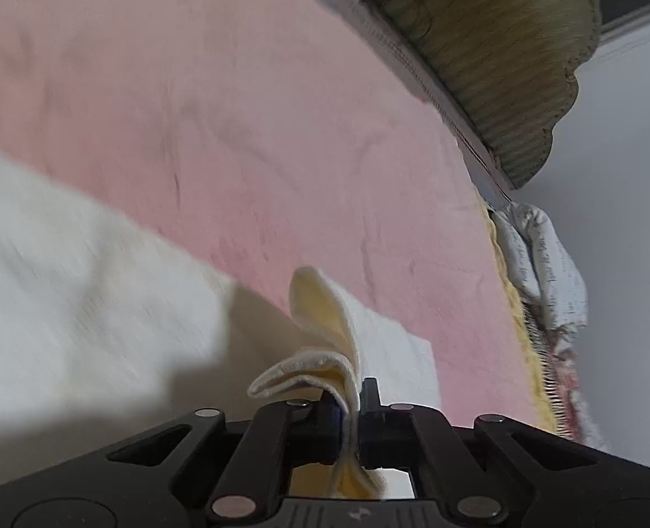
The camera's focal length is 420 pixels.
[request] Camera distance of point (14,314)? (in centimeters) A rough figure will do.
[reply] 11 cm.
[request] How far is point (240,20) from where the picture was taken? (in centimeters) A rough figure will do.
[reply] 29 cm.
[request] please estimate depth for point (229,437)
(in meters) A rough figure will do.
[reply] 0.09 m.
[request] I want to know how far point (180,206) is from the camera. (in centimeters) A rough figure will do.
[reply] 19 cm.
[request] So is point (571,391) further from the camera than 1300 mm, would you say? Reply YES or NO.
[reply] NO.
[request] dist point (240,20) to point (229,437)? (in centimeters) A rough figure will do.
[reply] 31 cm.
